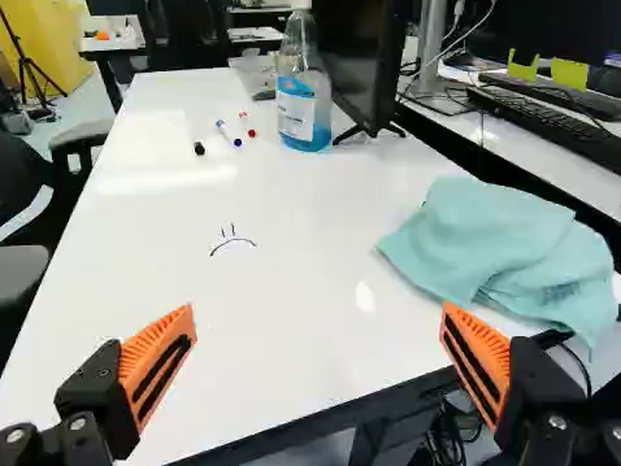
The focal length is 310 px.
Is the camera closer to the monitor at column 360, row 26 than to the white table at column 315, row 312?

No

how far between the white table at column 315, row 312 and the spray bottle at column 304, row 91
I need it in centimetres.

38.3 cm

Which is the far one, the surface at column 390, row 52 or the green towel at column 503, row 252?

The surface at column 390, row 52

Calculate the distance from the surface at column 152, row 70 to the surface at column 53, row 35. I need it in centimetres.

318.0 cm

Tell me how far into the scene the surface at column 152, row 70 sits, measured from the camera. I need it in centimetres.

140.2 cm

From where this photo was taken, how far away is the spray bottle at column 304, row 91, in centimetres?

52.0 cm

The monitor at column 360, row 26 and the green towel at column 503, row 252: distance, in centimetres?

41.4 cm

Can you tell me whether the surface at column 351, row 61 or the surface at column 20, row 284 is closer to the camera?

The surface at column 20, row 284

